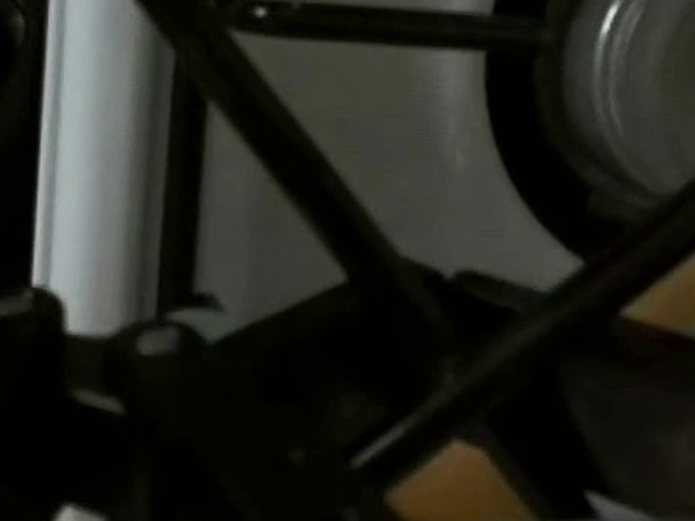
Farther one, the point at (x=615, y=74) or the point at (x=297, y=464)? Answer in a sentence.
Out of the point at (x=615, y=74) and the point at (x=297, y=464), the one further from the camera is the point at (x=615, y=74).
Please tell me the depth of the point at (x=553, y=300) as seen from the camera. Round it. Answer in a sentence.
The point at (x=553, y=300) has a depth from the camera of 14 cm.
What distance is the point at (x=232, y=258) from the camera at? Round it. Answer in a sentence.
Relative to the camera, the point at (x=232, y=258) sits at a depth of 22 cm.
How far is the point at (x=253, y=177) from me, looking through this camera? Round it. Tell me briefly.
The point at (x=253, y=177) is at a depth of 22 cm.
How far off is the point at (x=615, y=74) from the point at (x=656, y=37)? Round it. Answer in a sentence.
The point at (x=615, y=74) lies at a distance from the point at (x=656, y=37) of about 1 cm.
